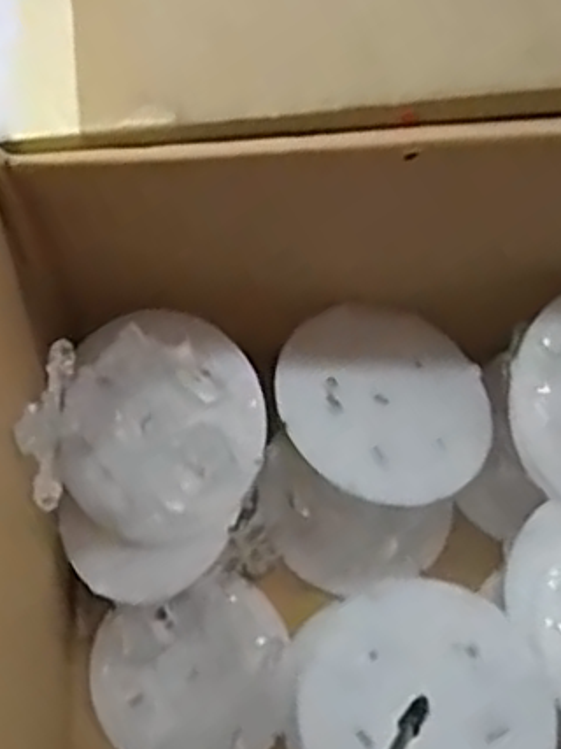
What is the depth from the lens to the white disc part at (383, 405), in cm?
62.0
